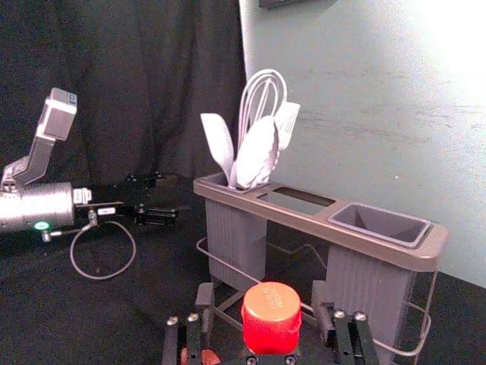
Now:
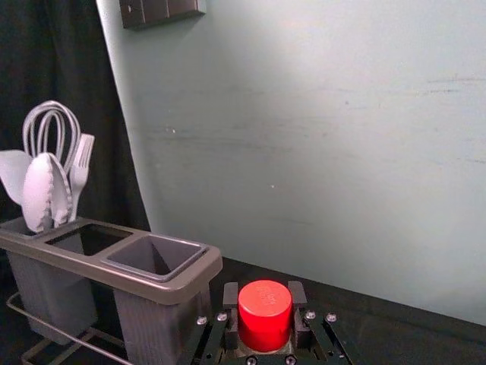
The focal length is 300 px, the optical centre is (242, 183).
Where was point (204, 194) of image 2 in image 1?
[316, 176]
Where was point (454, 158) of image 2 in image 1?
out of view
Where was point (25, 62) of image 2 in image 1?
[172, 38]
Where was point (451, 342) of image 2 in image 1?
out of view
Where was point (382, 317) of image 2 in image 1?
out of view
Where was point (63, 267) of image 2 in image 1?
[280, 221]
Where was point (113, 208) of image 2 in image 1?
hidden
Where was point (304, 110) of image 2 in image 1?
[454, 98]
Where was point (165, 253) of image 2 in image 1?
[371, 223]
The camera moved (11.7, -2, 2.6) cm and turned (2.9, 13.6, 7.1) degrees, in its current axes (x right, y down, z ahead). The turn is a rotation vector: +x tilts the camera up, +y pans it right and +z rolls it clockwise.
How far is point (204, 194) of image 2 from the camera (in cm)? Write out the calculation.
In image 1: (316, 176)
Lens distortion: small
With the camera's turn undone = (316, 176) rotated by (-2.9, -13.6, -7.1) degrees = (243, 187)
Parallax in x = 243 - 204 = 39 px
Pixels from centre = 243 - 242 = 1 px
Depth = (focal length * move right - pixels from centre * move ahead) / parallax = (300 * 11.7 - 1 * 2.6) / 39 = (3510 - 2.6) / 39 = 3507.4 / 39 = 89.9 cm
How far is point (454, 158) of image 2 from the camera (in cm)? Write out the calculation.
In image 1: out of view, so can't triangulate
Depth ~ 56.5 cm
